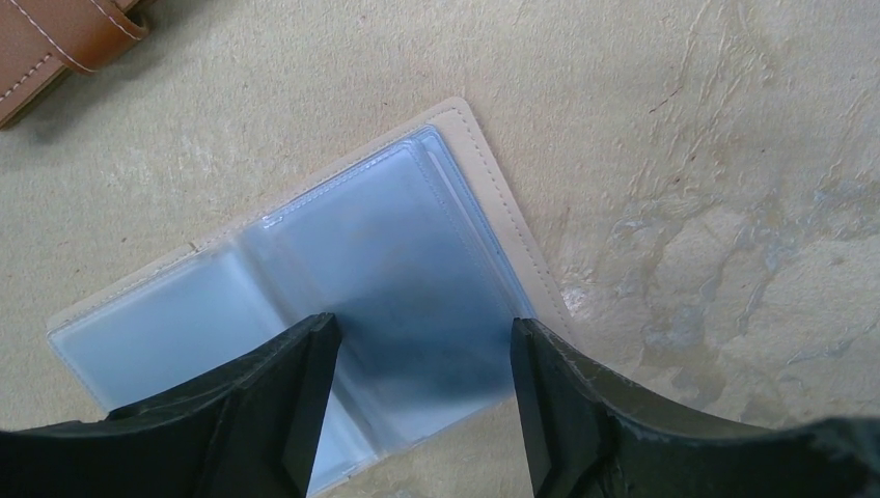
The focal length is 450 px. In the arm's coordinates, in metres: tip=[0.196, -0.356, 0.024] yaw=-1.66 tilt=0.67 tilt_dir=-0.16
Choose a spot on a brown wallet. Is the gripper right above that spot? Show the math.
Brown wallet: pixel (62, 35)
Where the gripper would land: (422, 318)
Gap right in the image: about -0.095 m
Gap up in the image: about 0.084 m
Image right, in the arm's axes = (cos(yaw), sin(yaw)) = (cos(-1.66), sin(-1.66)) = (-0.089, -0.996)
Image up, in the arm's axes = (-sin(yaw), cos(yaw)) = (0.996, -0.089)
Move = gap right * image right + gap up * image up = -0.095 * (-0.089, -0.996) + 0.084 * (0.996, -0.089) = (0.092, 0.087) m
Goal = tip + move = (0.196, -0.356) + (0.092, 0.087) = (0.288, -0.269) m
Distance to move = sqrt(0.092^2 + 0.087^2) = 0.127 m
Lined up (within 0.02 m)? 0.127 >= 0.02, so no
